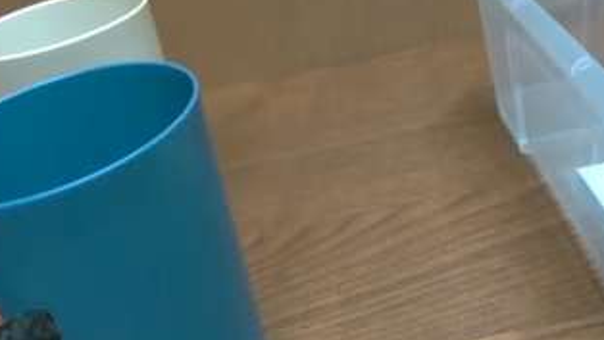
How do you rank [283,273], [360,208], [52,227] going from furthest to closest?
[360,208] → [283,273] → [52,227]

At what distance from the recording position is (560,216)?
356 millimetres

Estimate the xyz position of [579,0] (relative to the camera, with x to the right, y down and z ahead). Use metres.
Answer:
(0.203, -0.123, 0.428)

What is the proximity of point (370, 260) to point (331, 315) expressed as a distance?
44 millimetres

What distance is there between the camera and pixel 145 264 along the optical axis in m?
0.193

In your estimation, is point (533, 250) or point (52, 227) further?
point (533, 250)

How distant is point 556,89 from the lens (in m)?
0.285

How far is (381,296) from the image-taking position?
34.0 centimetres

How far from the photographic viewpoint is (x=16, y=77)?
280mm

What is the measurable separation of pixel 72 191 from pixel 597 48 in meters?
0.407

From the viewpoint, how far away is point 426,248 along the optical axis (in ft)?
1.186

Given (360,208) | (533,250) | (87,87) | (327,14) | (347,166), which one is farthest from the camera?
(327,14)

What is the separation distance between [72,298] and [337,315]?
17.4cm

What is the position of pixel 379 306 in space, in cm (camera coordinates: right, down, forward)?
(4.2, 7.2, 33.4)

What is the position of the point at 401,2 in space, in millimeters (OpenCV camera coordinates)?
(96, -161, 587)

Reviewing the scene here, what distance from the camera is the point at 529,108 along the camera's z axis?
365 mm

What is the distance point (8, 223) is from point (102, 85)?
0.084m

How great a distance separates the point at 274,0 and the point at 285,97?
0.307 feet

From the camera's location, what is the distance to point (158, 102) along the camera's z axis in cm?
23.7

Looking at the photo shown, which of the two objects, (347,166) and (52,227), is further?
(347,166)

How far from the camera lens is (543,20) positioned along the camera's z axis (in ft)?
0.929

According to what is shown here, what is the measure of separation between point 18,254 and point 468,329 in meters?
0.211

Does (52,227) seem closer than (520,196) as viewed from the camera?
Yes
